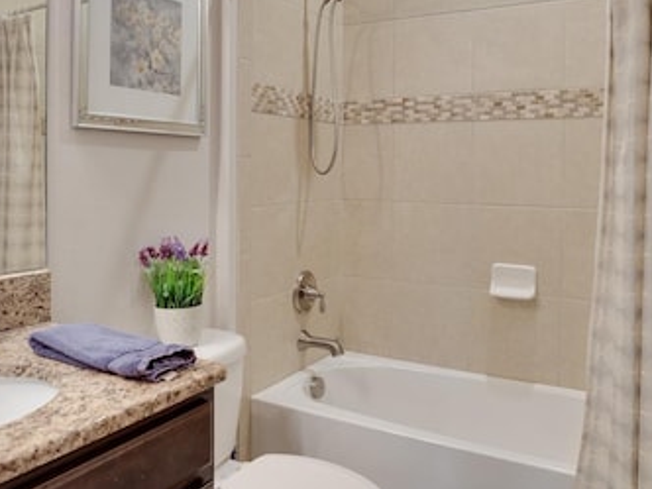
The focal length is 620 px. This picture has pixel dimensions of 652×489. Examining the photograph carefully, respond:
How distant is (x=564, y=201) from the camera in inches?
98.2

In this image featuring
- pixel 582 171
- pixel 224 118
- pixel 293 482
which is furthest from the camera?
pixel 582 171

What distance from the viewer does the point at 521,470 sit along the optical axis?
2.00 m

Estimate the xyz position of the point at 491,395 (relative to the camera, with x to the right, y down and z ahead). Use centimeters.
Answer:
(64, 59, 264)

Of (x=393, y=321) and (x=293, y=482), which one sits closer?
(x=293, y=482)

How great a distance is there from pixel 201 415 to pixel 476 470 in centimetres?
116

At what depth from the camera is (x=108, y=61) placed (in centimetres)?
158

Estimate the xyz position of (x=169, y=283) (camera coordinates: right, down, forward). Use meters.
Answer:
(-0.43, 0.11, 1.67)

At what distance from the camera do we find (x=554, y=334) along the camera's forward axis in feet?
8.47

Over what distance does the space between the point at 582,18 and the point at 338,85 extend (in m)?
1.00

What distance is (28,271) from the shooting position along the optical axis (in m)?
1.39

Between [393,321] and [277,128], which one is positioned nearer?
[277,128]

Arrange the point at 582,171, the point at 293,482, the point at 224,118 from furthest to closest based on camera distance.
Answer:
the point at 582,171, the point at 224,118, the point at 293,482

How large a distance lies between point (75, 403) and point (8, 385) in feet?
0.76

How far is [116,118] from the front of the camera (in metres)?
1.61

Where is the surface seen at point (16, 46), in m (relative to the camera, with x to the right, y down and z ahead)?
(-0.72, -0.46, 1.32)

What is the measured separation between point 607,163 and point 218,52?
4.07ft

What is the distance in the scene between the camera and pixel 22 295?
1.37m

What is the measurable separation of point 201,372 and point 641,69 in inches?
55.0

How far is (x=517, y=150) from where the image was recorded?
255 centimetres

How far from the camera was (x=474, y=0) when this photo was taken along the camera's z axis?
253cm

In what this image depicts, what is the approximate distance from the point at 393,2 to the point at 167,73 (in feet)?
4.26
